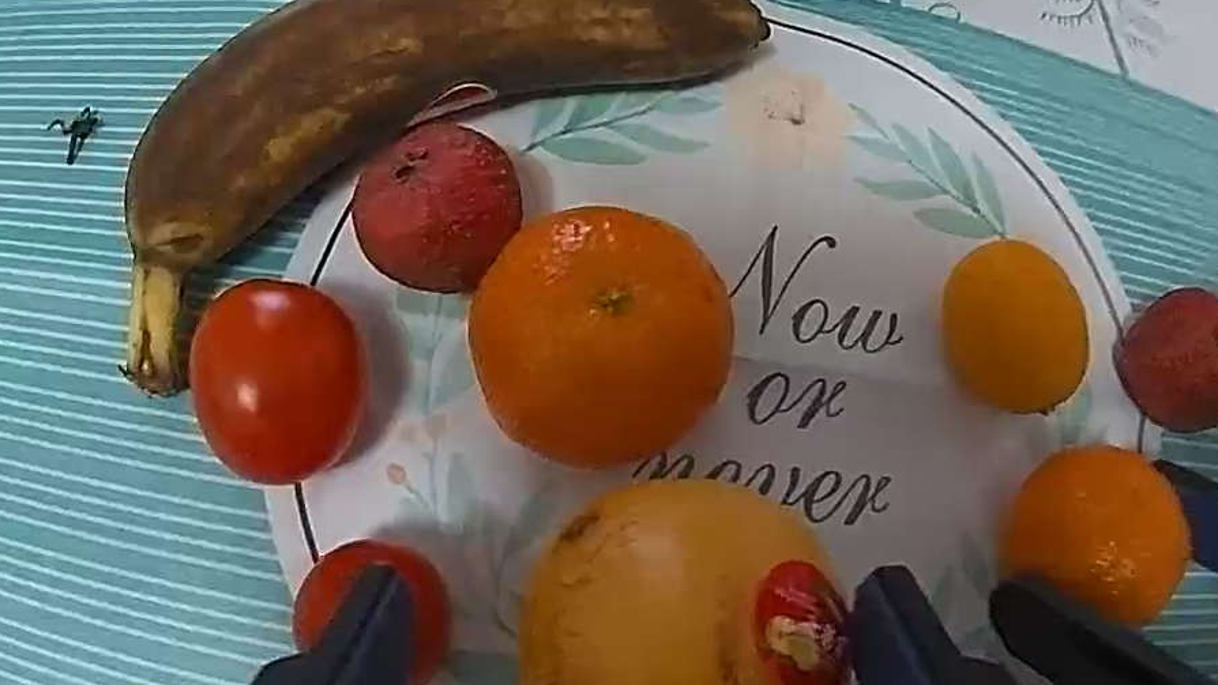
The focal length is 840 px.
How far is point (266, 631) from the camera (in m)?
0.14
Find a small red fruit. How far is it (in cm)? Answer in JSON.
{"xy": [442, 194], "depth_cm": 14.4}
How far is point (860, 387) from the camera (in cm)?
17.1
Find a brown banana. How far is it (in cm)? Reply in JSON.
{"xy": [299, 96], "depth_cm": 14.6}
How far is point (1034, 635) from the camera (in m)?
0.13
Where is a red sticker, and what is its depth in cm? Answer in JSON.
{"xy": [799, 624], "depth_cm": 10.6}
